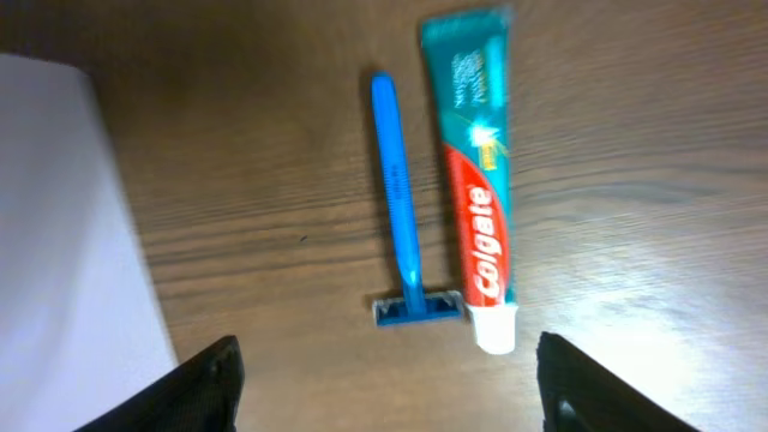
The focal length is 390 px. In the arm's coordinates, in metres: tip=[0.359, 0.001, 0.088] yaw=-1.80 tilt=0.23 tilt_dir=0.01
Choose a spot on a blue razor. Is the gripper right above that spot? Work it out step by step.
Blue razor: at (417, 307)
Spot straight below the gripper: (391, 250)
Offset right in the image ≈ 0.012 m
Offset up in the image ≈ -0.028 m
Image right, in the arm's axes = (cos(yaw), sin(yaw)) = (cos(-1.80), sin(-1.80)) = (-0.227, -0.974)
Image up, in the arm's axes = (-sin(yaw), cos(yaw)) = (0.974, -0.227)
Move = offset right × image right + offset up × image up = 0.012 × (-0.227, -0.974) + (-0.028) × (0.974, -0.227) = (-0.030, -0.005) m
Target = tip + move = (0.359, 0.001) + (-0.030, -0.005) = (0.329, -0.004) m
Distance to move = √((-0.030)² + (-0.005)²) = 0.030 m
Lined up (within 0.02 m)? 0.030 ≥ 0.02, so no
